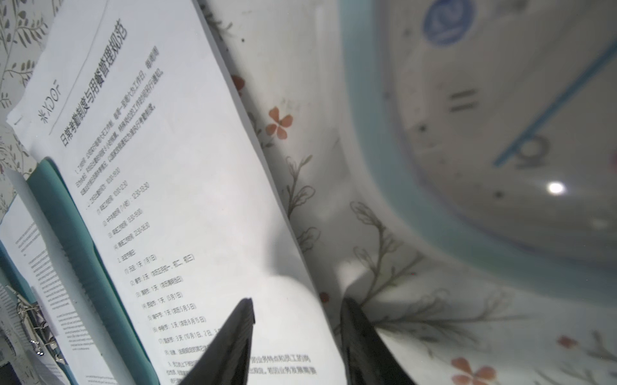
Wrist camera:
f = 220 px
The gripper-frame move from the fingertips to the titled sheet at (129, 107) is 9 centimeters to the left, 7 centimeters up and 7 centimeters forward.
